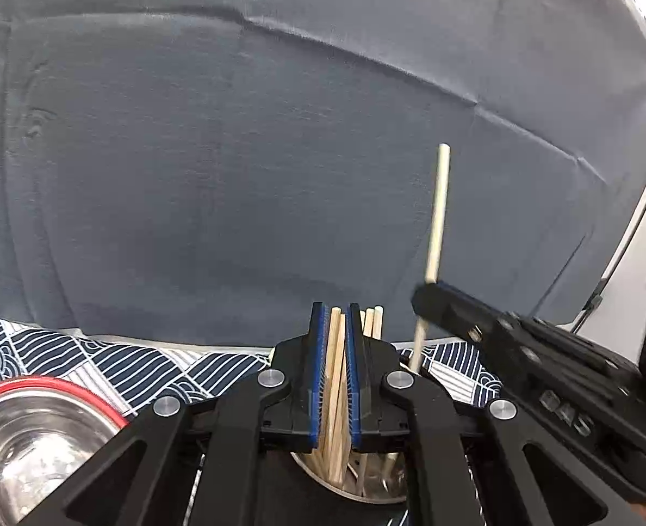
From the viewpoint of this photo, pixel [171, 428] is 2.5 inches away.
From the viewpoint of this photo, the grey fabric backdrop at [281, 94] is 8.4 inches away.
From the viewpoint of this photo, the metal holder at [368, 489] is 4.8 inches away.
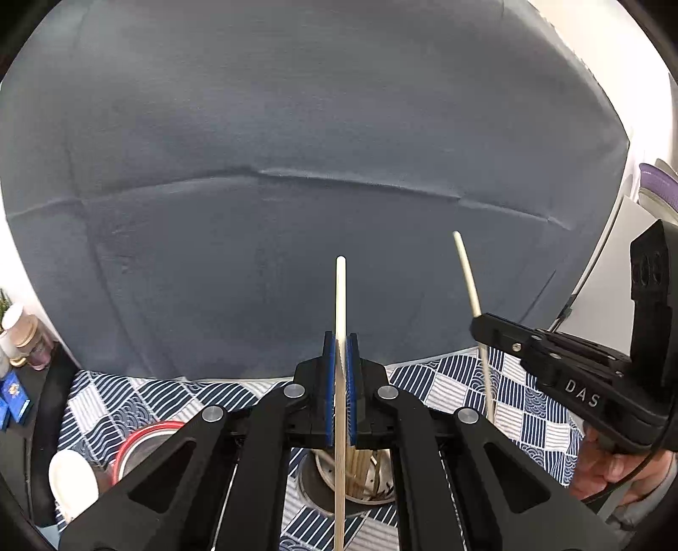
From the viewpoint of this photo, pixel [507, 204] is 10.9 inches away.
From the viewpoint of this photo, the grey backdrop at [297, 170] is 8.0 inches away.
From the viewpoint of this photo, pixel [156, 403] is 11.6 inches away.
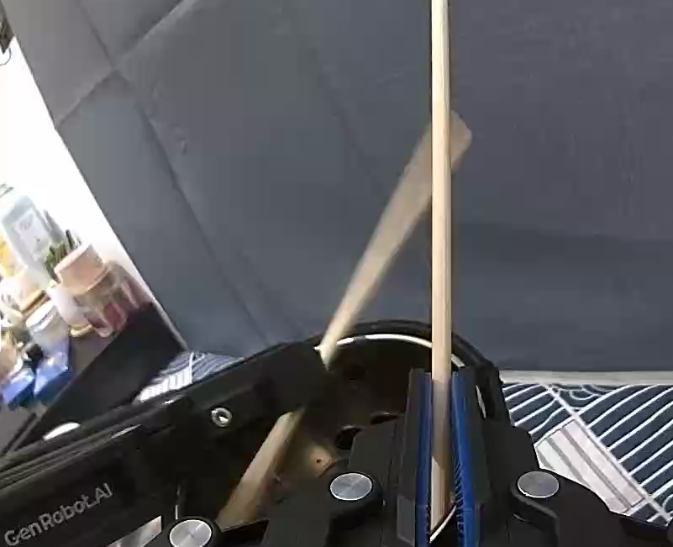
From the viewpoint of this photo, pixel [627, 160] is 8.1 inches away.
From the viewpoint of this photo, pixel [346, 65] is 10.2 inches away.
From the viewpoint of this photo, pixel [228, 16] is 11.0 inches away.
